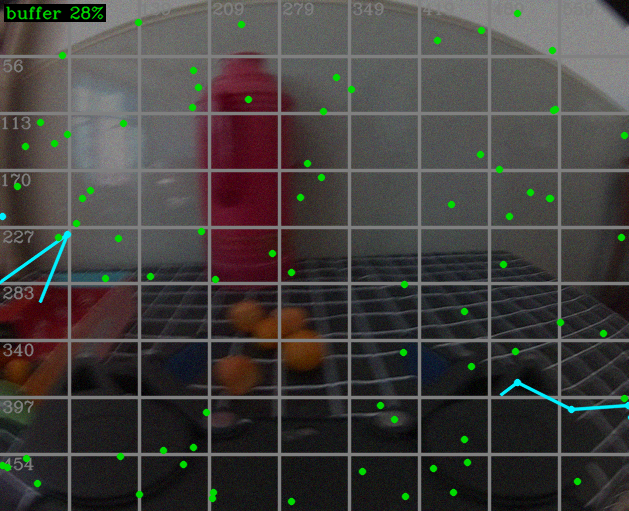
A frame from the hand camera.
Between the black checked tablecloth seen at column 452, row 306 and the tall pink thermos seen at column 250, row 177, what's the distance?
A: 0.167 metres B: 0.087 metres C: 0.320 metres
C
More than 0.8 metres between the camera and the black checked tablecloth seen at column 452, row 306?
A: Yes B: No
B
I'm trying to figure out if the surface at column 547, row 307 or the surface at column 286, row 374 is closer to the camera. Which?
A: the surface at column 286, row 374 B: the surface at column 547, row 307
A
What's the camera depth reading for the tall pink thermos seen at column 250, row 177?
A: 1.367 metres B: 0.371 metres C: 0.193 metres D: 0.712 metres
B
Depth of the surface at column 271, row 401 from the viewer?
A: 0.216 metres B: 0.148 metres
A
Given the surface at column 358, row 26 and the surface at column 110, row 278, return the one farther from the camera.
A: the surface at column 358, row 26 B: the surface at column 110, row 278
A
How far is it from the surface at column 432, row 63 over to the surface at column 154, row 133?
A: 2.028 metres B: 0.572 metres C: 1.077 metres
B
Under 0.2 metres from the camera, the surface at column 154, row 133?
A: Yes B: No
B
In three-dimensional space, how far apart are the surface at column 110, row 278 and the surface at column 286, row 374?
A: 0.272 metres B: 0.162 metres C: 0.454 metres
A
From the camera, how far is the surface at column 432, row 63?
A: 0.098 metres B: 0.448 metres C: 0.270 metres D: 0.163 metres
B
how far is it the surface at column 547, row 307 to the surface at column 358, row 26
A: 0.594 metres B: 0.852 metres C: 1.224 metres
A
